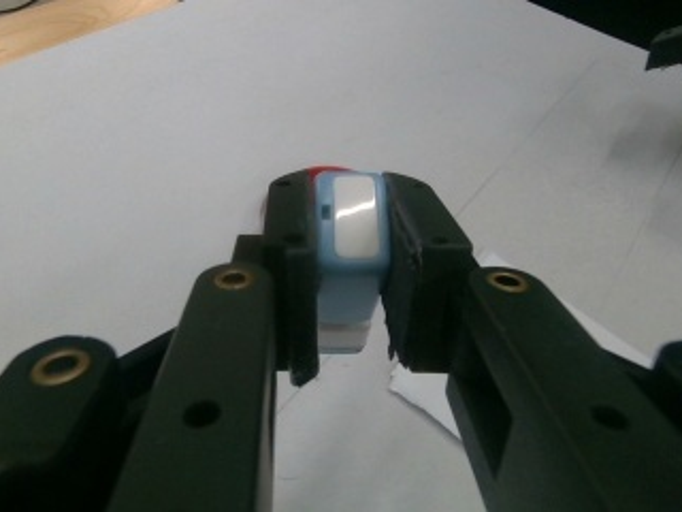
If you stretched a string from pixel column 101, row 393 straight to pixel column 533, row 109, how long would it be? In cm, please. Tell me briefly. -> Roughly 38.6cm in a straight line.
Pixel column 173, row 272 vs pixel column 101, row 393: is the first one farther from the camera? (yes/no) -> yes
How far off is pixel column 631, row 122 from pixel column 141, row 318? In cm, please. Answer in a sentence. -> It comes to 39.1cm.
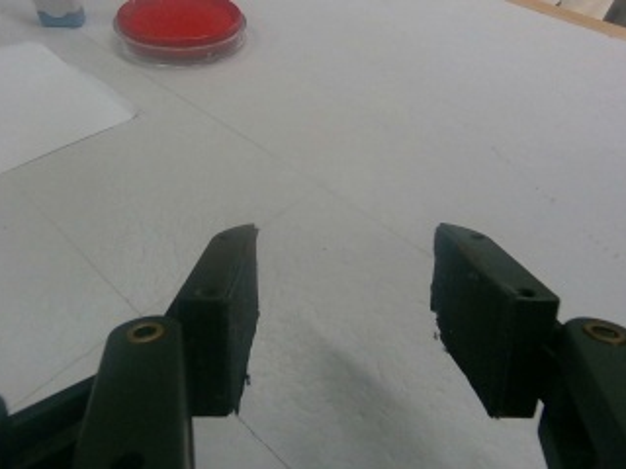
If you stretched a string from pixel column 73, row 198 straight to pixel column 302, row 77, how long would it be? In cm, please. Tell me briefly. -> Roughly 14.5cm in a straight line.
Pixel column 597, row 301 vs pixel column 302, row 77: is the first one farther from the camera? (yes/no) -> no
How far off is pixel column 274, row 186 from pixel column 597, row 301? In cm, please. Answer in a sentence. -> It comes to 13.3cm.
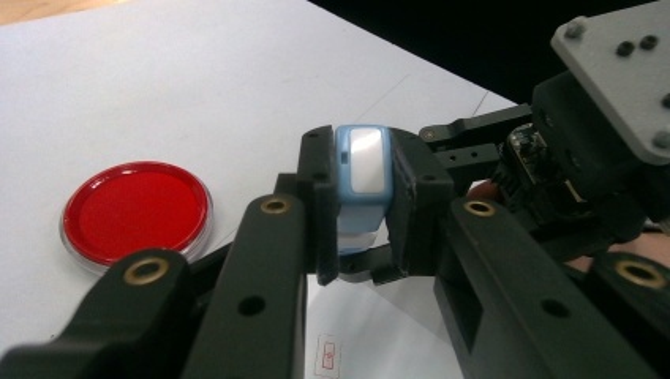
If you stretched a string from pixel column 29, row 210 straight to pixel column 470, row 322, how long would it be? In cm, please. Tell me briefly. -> Roughly 24.2cm in a straight line.
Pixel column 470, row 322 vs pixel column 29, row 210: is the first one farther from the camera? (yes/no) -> no
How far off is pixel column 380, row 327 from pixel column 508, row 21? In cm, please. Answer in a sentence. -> It comes to 69.4cm.
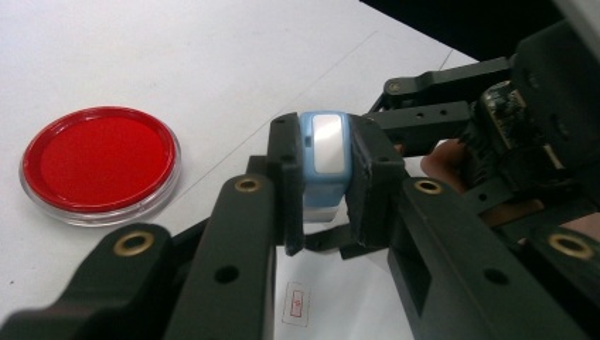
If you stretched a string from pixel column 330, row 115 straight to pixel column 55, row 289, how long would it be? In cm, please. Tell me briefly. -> Roughly 14.8cm in a straight line.
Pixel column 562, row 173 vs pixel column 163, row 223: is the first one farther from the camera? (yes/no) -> no
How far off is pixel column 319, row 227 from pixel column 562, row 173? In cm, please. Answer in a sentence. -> It comes to 12.4cm.
